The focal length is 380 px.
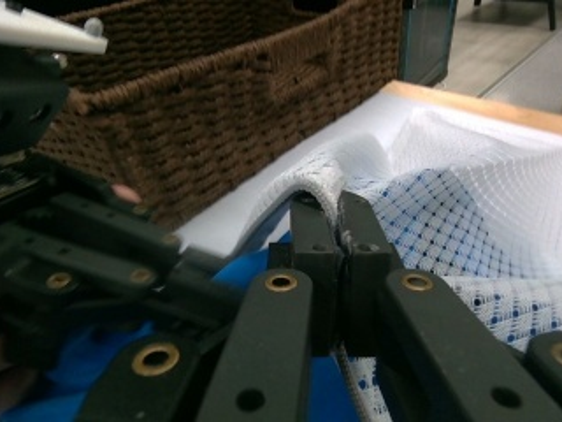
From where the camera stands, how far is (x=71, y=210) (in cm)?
13.9

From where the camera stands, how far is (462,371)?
5.1cm

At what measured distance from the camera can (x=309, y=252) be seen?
0.08 metres

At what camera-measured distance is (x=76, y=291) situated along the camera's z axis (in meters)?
0.12

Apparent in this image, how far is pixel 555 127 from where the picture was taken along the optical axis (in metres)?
0.37

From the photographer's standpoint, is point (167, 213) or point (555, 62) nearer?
point (167, 213)

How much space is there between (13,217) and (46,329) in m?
0.04

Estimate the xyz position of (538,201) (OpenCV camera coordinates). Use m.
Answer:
(0.177, -0.007, 0.251)

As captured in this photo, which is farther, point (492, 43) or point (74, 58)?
point (492, 43)

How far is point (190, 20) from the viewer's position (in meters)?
0.53

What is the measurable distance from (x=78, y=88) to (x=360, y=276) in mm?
480

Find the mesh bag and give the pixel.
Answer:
(325, 180)

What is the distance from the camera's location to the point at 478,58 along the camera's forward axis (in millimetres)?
2168

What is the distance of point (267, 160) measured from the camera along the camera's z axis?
0.36m

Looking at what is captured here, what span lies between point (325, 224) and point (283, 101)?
0.27 m

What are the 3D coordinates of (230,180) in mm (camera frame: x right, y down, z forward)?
(-43, -27, 335)

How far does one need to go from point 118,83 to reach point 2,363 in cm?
43.0

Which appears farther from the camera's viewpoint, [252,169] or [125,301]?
[252,169]
